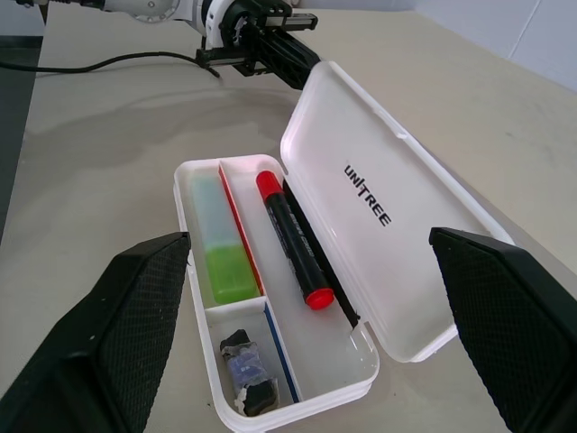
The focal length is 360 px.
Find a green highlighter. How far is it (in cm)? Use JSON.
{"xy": [233, 283], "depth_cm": 22.3}
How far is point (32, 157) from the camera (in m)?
0.31
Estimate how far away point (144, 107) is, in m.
0.39
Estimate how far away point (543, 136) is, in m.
0.47
